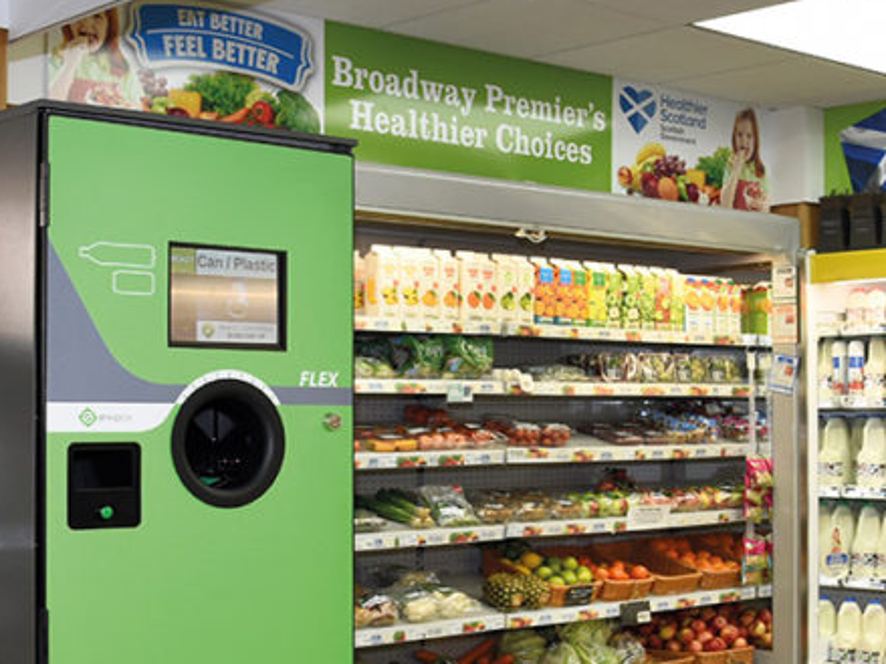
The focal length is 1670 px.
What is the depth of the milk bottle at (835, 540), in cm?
828.9
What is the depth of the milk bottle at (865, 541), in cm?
815.6
